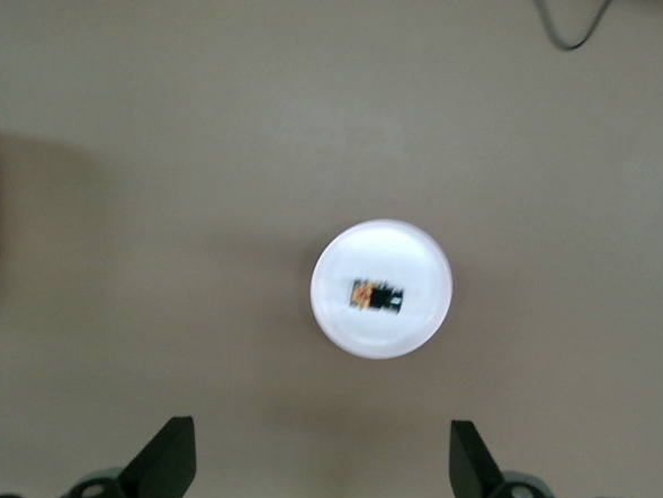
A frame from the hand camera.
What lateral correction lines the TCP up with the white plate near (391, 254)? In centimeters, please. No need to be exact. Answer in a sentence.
Relative to the jaws, the side-to-side position of the white plate near (391, 254) is 6cm to the right.
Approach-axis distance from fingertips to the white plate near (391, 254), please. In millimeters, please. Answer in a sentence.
In the pointing direction, the distance still to close between the jaws and the white plate near (391, 254) is 421mm.
